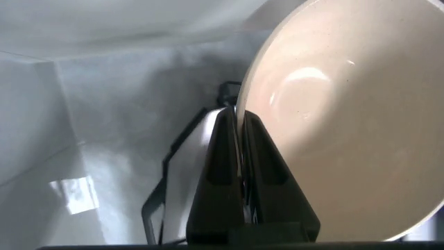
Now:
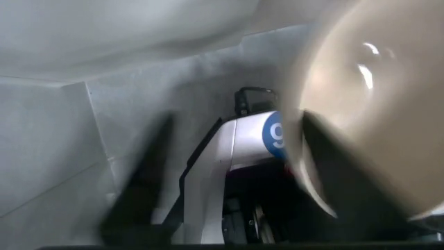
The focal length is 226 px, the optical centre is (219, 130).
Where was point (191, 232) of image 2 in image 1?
[172, 211]
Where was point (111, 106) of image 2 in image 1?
[84, 88]
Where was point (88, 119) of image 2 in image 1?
[59, 101]
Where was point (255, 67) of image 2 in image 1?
[231, 62]
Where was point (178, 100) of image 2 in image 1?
[156, 87]
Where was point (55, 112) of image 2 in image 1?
[28, 91]
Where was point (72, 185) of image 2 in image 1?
[46, 167]
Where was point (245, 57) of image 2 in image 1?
[223, 52]
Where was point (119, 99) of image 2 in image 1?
[94, 82]
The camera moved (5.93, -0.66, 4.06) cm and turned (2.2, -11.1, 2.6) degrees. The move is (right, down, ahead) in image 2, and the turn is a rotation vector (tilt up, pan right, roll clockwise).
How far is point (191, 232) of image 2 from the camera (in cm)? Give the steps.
Same point in image 1: (172, 211)
Lens distortion: small
With the camera's turn undone = (172, 211) rotated by (-2.2, 11.1, -2.6) degrees = (220, 220)
Parallax in x = 220 − 191 = 29 px
Pixels from centre = 220 − 219 = 1 px
Depth = (focal length × move right − pixels from centre × move ahead) / parallax = (226 × 5.93 − 1 × 4.06) / 29 = (1340.18 − 4.06) / 29 = 1336.12 / 29 = 46.1 cm
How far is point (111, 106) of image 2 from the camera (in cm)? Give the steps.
Same point in image 1: (84, 88)
Lens distortion: small
With the camera's turn undone = (84, 88) rotated by (-2.2, 11.1, -2.6) degrees = (137, 105)
Parallax in x = 137 − 111 = 26 px
Pixels from centre = 137 − 219 = -82 px
Depth = (focal length × move right − pixels from centre × move ahead) / parallax = (226 × 5.93 − (-82) × 4.06) / 26 = (1340.18 − (-332.92)) / 26 = 1673.1 / 26 = 64.3 cm
